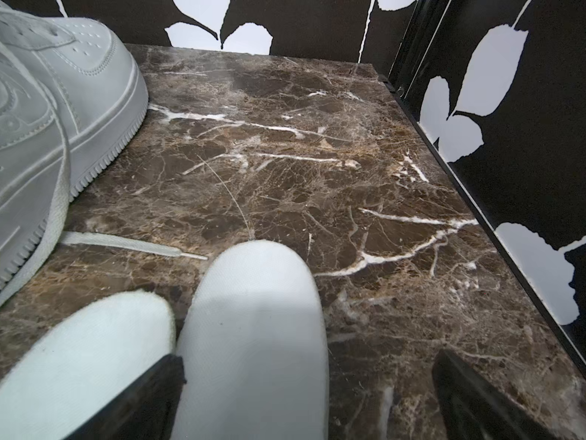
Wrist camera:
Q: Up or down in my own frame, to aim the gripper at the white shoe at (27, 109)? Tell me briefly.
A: The gripper should go up.
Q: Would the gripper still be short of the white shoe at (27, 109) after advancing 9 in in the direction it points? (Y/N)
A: N.
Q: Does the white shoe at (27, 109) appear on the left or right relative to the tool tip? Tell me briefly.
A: The white shoe at (27, 109) lies to the gripper's left.
